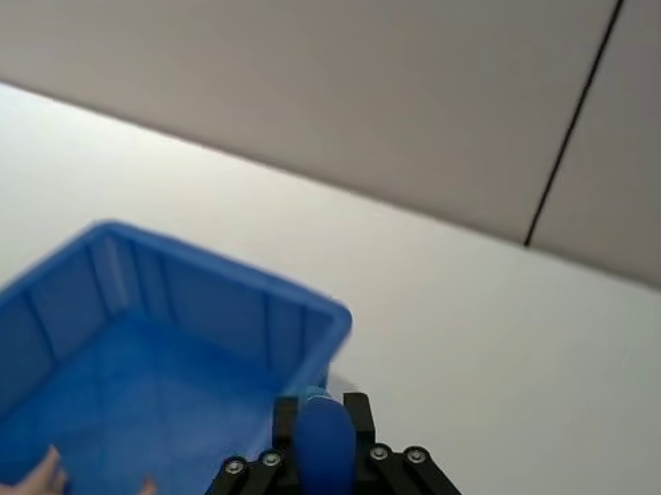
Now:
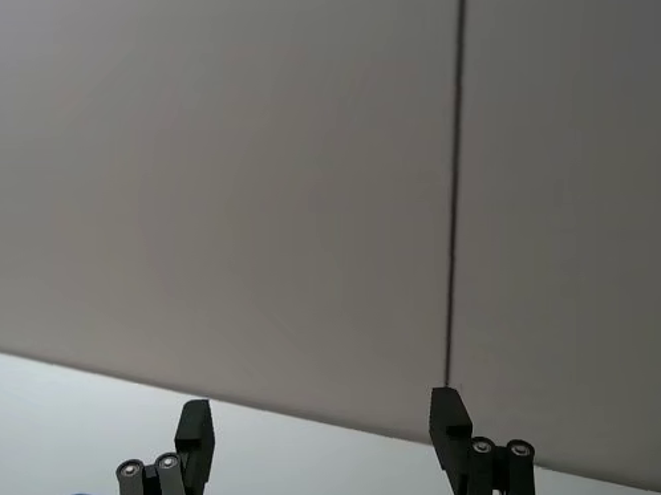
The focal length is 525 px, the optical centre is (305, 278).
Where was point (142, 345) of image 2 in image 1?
[180, 88]
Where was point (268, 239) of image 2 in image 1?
out of view
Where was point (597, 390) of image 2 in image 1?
out of view
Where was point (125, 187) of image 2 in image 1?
out of view
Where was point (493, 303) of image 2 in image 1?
[655, 63]
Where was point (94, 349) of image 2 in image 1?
[122, 89]
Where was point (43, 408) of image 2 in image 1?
[63, 144]
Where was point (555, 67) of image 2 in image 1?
out of view
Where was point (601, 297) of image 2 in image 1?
out of view
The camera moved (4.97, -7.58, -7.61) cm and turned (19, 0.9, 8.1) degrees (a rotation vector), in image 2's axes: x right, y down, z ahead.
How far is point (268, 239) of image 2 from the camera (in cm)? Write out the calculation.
Match in image 1: out of view, so can't triangulate
Depth by eye ≈ 52.9 cm
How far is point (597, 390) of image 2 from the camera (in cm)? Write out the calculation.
Match in image 1: out of view, so can't triangulate
Depth by eye ≈ 45.2 cm
